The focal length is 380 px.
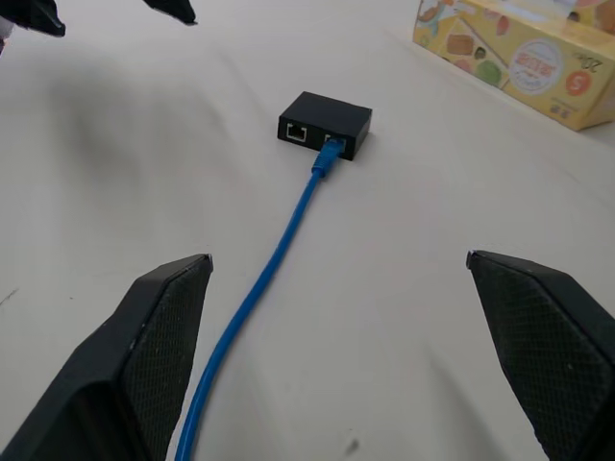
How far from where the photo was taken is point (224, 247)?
19.1cm

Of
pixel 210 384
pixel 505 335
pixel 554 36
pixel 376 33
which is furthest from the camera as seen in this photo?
pixel 376 33

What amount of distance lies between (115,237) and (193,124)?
112mm

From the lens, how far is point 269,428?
0.14 meters

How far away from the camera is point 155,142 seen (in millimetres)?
246

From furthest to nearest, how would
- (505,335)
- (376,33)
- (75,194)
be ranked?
(376,33) > (75,194) > (505,335)

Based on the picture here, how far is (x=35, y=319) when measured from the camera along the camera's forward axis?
154 millimetres

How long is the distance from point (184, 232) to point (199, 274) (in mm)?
107

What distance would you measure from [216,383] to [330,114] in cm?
18.8

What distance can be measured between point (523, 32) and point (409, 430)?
1.131ft

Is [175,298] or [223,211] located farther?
[223,211]

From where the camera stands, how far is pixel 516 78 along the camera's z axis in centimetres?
34.4

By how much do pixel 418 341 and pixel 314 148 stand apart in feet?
0.48

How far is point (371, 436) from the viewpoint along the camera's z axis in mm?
138

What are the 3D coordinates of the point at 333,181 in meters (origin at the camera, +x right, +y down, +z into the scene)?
(0.019, -0.031, 0.240)

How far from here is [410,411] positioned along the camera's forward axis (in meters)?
0.15

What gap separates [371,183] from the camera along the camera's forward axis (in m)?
0.24

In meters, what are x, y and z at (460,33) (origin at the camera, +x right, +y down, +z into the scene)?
(0.157, -0.197, 0.377)

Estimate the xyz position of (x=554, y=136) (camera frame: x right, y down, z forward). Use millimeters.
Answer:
(210, -78, 314)

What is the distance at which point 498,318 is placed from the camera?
88mm

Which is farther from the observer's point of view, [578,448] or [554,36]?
[554,36]

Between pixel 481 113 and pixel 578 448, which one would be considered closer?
pixel 578 448

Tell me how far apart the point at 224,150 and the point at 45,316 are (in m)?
0.14
